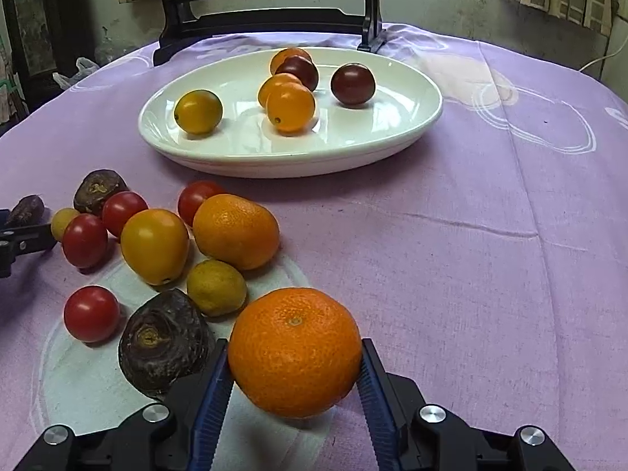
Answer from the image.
Query: Destination is the fruit seen at (295, 348). Moving the white plate seen at (244, 144) there: closer to the camera or farther from the camera?
Result: closer
Query: Would you say the fruit seen at (295, 348) is wider than 3 inches? True or false?
Result: false
Query: If the fruit seen at (295, 348) is your reference, is the white plate seen at (244, 144) up or down in this image?
Result: up
